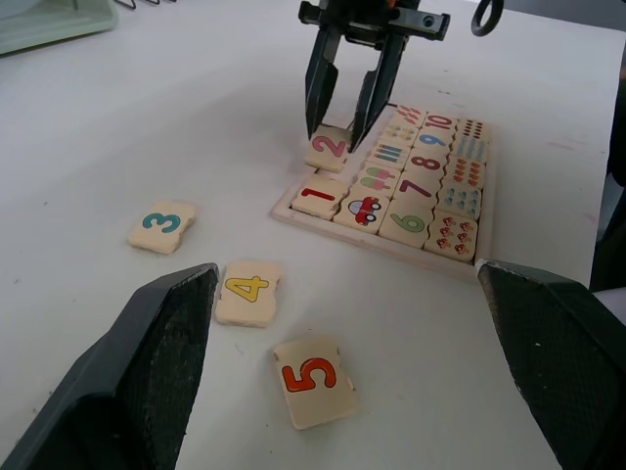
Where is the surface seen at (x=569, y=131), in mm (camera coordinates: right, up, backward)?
(238, 95, -353)

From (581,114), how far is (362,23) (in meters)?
0.28

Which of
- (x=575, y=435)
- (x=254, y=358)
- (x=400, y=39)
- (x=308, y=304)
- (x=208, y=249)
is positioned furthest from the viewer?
(x=400, y=39)

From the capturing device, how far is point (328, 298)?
19.5cm

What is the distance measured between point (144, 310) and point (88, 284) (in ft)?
0.48

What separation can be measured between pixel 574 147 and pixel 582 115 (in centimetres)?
7.6

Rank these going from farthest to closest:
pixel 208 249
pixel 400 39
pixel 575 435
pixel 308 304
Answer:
pixel 400 39 > pixel 208 249 > pixel 308 304 > pixel 575 435

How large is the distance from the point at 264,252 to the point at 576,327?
16.6 cm

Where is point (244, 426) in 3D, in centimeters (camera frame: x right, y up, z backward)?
(-2.7, -7.4, -14.7)

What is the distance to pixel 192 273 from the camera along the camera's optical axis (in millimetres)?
89

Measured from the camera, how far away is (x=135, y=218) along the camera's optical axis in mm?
227

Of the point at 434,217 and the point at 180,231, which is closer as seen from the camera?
the point at 180,231

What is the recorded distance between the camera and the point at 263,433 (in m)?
0.14

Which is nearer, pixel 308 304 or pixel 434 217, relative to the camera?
pixel 308 304

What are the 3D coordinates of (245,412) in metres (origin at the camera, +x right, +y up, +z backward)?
(-0.027, -0.071, -0.150)

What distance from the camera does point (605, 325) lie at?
2.58 inches

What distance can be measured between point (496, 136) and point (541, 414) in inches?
11.99

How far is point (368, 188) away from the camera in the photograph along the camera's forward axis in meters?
0.26

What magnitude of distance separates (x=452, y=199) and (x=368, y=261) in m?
0.08

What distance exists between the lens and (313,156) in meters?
0.26

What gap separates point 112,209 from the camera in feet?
0.76

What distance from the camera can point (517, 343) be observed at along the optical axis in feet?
0.28

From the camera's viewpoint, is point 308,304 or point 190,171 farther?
point 190,171
